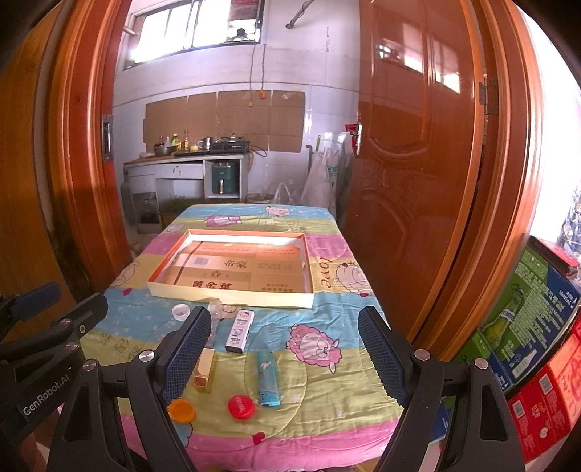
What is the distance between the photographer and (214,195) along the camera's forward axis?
1.939 meters

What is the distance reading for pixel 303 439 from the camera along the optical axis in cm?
17.9

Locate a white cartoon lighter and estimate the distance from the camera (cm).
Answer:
(239, 329), 31.0 cm

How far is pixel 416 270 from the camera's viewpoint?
633 mm

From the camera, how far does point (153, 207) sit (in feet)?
6.342

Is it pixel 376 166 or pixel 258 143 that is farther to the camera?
pixel 258 143

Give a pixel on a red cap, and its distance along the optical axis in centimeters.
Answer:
(241, 406), 20.3 centimeters

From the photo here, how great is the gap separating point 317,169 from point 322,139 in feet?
2.503

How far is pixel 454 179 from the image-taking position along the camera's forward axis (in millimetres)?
440

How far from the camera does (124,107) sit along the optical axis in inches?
69.36

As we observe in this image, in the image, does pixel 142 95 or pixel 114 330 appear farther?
pixel 142 95

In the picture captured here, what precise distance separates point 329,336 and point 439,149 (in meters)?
0.574

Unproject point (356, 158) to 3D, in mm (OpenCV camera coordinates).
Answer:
(383, -495, 1125)

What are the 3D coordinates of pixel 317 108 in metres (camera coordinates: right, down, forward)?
(0.315, -1.434, 1.964)

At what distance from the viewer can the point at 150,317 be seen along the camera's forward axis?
0.318 meters

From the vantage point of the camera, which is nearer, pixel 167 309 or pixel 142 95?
pixel 167 309

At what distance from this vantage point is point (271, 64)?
67.70 inches

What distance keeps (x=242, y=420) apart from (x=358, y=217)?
3.550 ft

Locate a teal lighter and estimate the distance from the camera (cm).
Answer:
[267,378], 24.3 cm

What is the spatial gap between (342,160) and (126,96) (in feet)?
8.625
